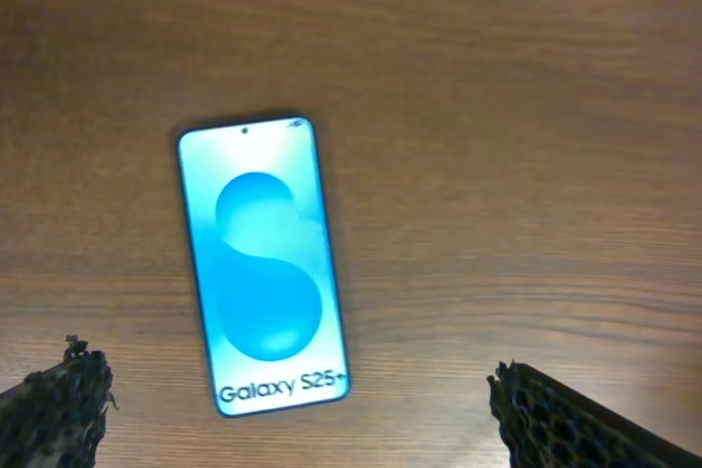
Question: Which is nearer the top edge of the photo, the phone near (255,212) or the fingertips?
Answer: The phone near (255,212) is closer to the top edge than the fingertips.

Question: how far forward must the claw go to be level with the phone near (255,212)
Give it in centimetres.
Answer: Counting only the direction the gripper points, the phone is ahead of the jaw tips by 14.2 centimetres.

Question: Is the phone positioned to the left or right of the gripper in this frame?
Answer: Relative to the end effector, the phone falls on the left.

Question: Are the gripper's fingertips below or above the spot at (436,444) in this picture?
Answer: The gripper's fingertips appear above the spot at (436,444) in the picture.

